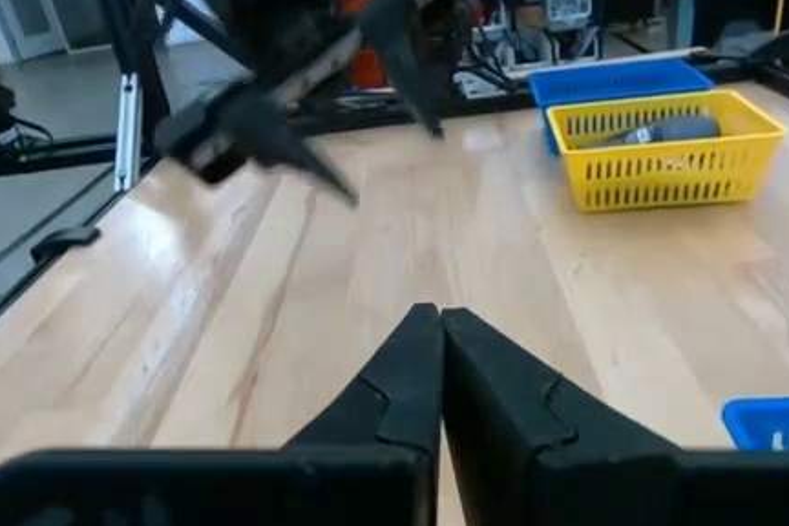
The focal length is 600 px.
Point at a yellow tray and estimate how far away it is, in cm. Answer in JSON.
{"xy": [705, 170], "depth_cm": 41.3}
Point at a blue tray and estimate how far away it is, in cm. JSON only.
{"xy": [663, 75], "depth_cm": 56.5}
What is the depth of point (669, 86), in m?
0.55
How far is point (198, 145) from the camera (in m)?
0.32
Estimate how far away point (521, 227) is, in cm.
44.2
